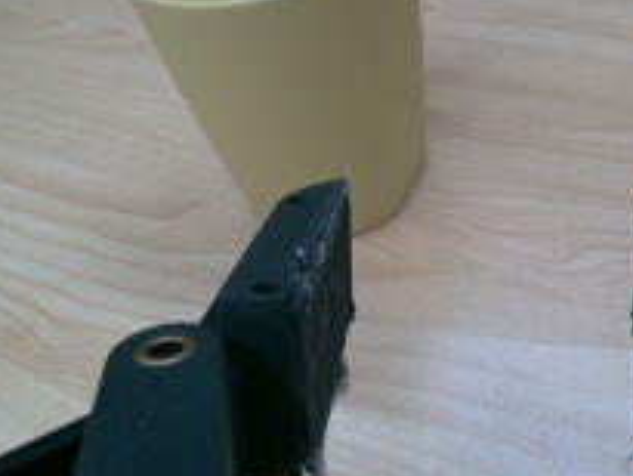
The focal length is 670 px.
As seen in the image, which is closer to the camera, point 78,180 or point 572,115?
point 572,115

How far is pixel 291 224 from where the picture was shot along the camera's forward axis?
0.299 feet

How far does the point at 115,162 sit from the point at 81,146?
2.5 cm

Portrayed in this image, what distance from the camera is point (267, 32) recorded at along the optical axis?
0.177 meters

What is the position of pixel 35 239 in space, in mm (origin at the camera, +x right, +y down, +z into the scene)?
(-109, 0, 291)

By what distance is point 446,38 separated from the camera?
1.044ft

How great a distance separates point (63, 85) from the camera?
36.8 cm

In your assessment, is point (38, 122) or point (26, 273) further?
point (38, 122)

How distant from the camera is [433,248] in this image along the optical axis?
0.767 ft

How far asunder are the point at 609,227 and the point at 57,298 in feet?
0.657

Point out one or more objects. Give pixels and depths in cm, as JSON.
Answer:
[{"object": "cup", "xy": [288, 44], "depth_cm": 18.0}]

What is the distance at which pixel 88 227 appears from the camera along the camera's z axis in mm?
288

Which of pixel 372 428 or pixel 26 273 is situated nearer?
pixel 372 428

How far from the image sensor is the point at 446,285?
222mm

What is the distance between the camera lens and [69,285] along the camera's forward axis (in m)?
0.268

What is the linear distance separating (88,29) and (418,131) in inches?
9.76

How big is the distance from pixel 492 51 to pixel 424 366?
16.8 cm

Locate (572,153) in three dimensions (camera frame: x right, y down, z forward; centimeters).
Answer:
(9.9, -3.3, 24.7)
